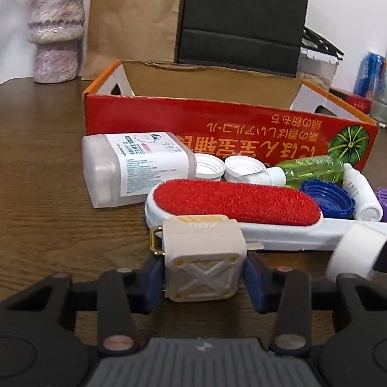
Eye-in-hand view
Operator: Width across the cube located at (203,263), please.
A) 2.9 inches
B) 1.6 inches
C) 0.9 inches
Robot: B
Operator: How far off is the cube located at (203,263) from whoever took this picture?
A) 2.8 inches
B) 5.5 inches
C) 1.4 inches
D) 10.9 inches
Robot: B
